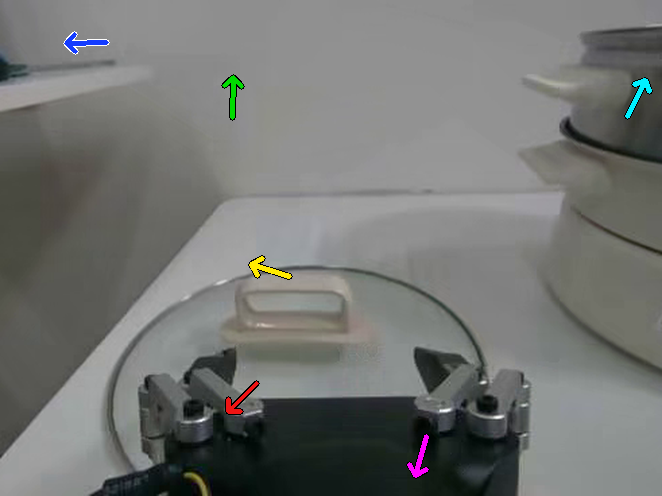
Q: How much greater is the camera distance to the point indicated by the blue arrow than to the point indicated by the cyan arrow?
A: Roughly 34.4 centimeters
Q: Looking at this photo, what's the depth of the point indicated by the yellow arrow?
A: Roughly 49.2 centimeters
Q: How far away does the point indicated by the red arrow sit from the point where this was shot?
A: Roughly 14.9 centimeters
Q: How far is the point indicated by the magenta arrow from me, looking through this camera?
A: Roughly 12.8 centimeters
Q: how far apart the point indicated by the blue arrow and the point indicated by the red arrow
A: Roughly 69.1 centimeters
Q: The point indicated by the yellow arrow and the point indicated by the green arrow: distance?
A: Roughly 30.7 centimeters
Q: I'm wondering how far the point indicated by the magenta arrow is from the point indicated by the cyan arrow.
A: Roughly 28.0 centimeters
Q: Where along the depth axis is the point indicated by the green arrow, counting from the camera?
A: Roughly 63.6 centimeters
